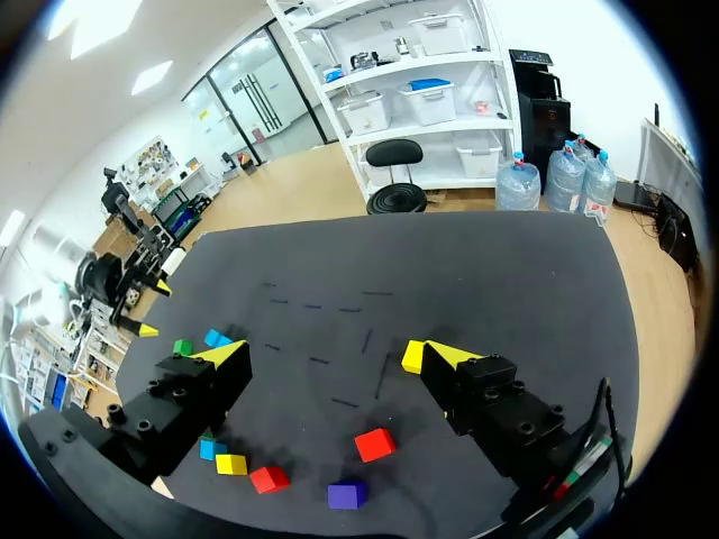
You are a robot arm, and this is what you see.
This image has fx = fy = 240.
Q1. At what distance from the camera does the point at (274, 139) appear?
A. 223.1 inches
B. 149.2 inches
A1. B

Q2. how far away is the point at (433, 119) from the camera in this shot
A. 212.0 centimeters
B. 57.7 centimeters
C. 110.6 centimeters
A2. C

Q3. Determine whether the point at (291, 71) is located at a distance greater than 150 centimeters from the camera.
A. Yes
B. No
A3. A

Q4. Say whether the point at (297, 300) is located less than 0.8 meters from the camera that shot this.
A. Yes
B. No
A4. A

